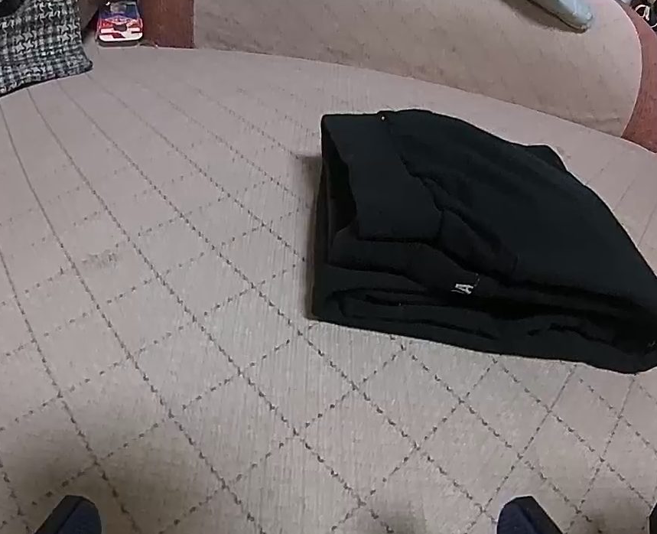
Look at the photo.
* **direct distance the spot at pixel (541,362)–the quilted pink sofa seat at (73,322):** 23cm
* **direct distance the black pants at (486,245)–the bolster cushion at (379,1):** 48cm
* **direct distance the spot at pixel (302,103)–the spot at pixel (179,295):** 26cm
* **direct distance the spot at pixel (437,168)–the spot at pixel (543,101):** 46cm
* **direct distance the spot at pixel (176,47)–the spot at pixel (542,274):** 57cm
* **camera depth of the quilted pink sofa seat at (73,322):** 19cm
* **the black pants at (486,245) z distance from camera:** 20cm
